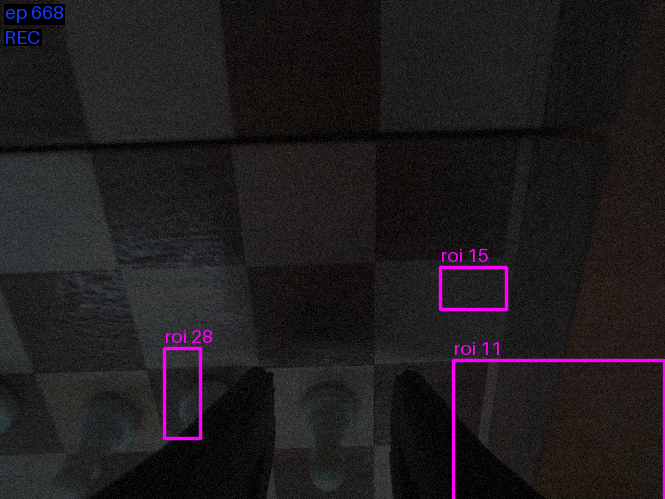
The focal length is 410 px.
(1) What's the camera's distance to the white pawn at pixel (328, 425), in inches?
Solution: 4.1
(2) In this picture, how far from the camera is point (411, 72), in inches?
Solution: 3.2
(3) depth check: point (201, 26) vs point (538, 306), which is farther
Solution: point (538, 306)
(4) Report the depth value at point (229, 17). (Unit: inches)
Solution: 3.1
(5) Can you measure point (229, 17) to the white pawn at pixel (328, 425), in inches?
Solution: 3.8
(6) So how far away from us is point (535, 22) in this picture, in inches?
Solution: 3.1
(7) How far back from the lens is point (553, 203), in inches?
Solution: 3.6
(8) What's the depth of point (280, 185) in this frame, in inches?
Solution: 3.5
